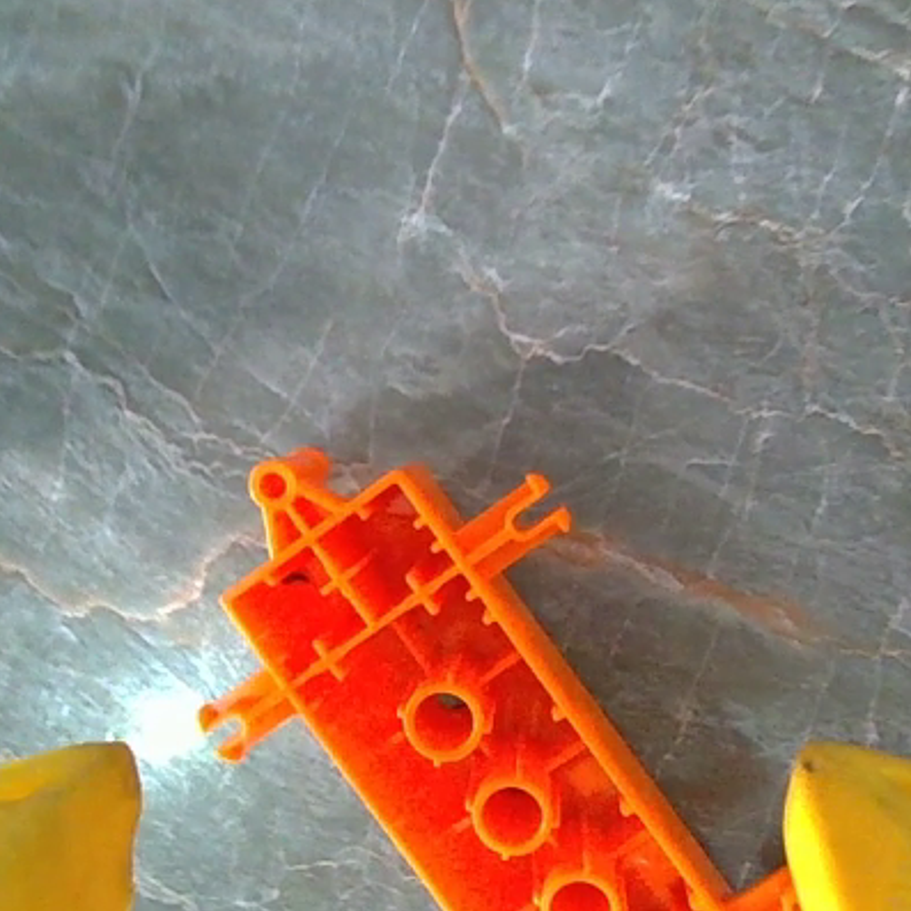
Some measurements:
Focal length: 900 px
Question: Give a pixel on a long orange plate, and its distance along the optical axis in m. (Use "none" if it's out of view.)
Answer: (487, 756), 0.130 m

